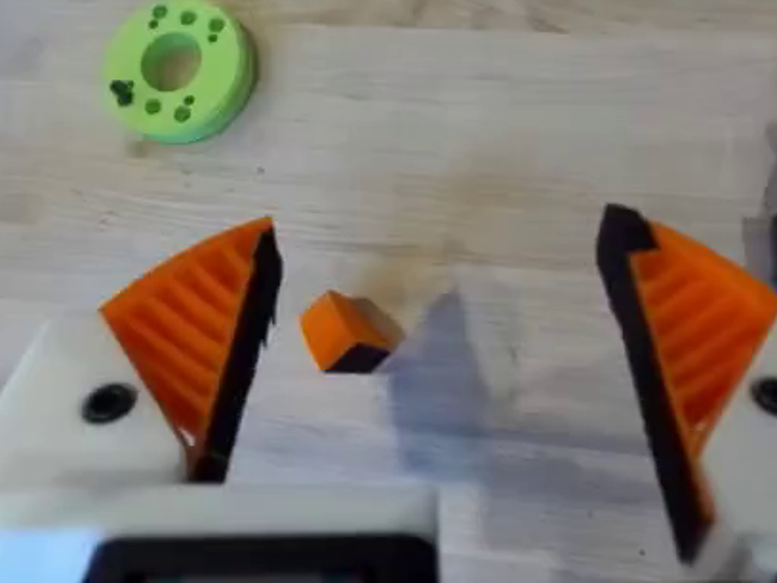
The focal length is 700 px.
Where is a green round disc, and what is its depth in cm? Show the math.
Position in the image: (178, 56)
Opposite edges: (126, 124), (232, 17)
Size in pixels = sqrt((232 - 126)**2 + (124 - 17)**2) = 151 px
Actual size ~ 8.7 cm
Distance from the camera = focal length * actual size / size in pixels = 700 * 8.7 / 151 = 40.3 cm
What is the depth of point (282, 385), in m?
0.376
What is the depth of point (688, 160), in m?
0.373
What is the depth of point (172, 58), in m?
0.423
